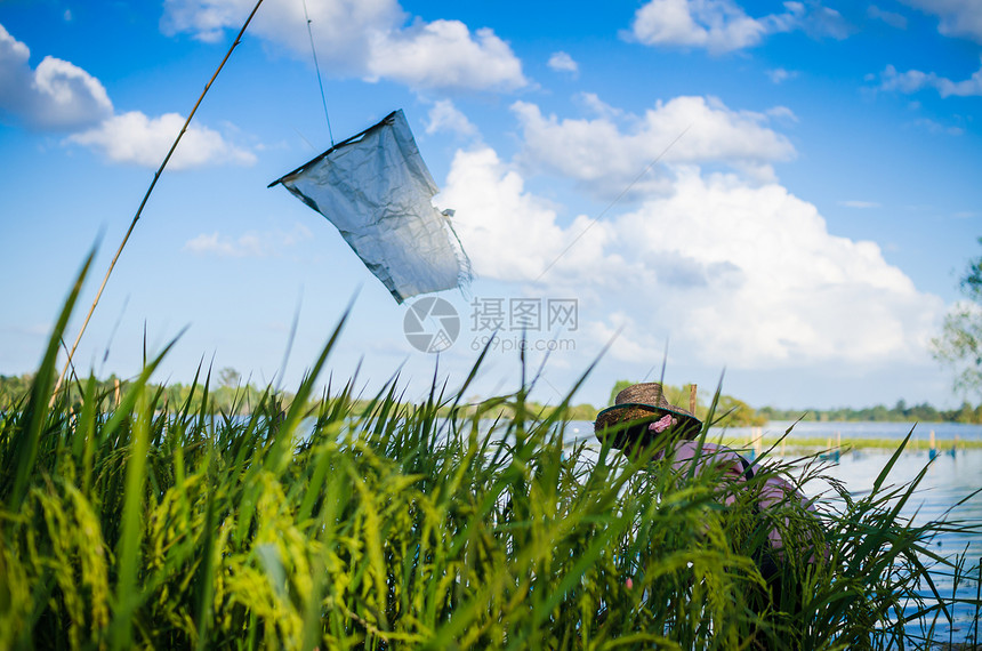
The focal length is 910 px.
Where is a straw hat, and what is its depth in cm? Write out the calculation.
Position in the image: (643, 414)
Endpoints: (596, 419), (693, 414)
Size in pixels = √((693 - 596)² + (419 - 414)²) = 97 px
Real size ≈ 37.7 cm
Distance = focal length · real size / size in pixels = 910 · 37.7 / 97 = 353.7 cm
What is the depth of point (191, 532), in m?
1.82
